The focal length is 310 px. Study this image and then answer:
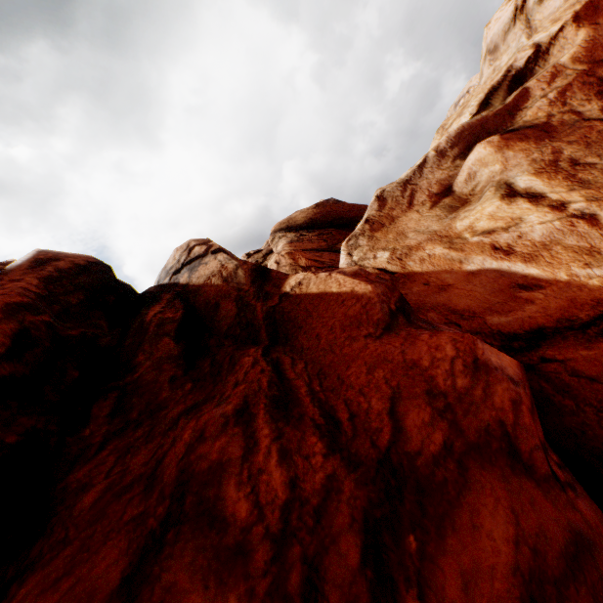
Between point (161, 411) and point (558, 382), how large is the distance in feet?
19.9

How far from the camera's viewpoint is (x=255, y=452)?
9.23 ft

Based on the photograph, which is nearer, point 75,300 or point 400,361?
point 400,361

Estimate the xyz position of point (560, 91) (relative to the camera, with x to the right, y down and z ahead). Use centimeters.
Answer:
(624, -506, 756)

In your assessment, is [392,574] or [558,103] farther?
[558,103]

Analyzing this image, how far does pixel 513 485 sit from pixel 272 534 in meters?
2.27

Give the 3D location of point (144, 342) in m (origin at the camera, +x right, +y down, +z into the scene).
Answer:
(-2.38, 0.62, 4.73)

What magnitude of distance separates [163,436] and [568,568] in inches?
147

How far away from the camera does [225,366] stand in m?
4.23

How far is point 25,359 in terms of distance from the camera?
343 cm

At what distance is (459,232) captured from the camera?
25.3 ft

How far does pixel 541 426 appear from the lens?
18.1ft

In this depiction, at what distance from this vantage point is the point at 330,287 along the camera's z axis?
5.22 metres

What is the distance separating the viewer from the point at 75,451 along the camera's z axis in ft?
10.5

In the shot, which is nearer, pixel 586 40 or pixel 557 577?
pixel 557 577

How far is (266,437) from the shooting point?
9.60 feet

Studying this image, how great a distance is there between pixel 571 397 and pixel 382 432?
3.98 metres

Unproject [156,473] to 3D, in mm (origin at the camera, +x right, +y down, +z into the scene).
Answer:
(-1263, 1503, 2724)

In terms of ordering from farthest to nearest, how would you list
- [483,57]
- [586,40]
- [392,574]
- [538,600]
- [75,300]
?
[483,57] > [586,40] > [75,300] > [538,600] > [392,574]

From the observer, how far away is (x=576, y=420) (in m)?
4.86

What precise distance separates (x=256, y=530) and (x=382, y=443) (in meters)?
1.31

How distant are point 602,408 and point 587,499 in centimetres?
195

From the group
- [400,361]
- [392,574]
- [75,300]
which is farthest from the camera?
[75,300]
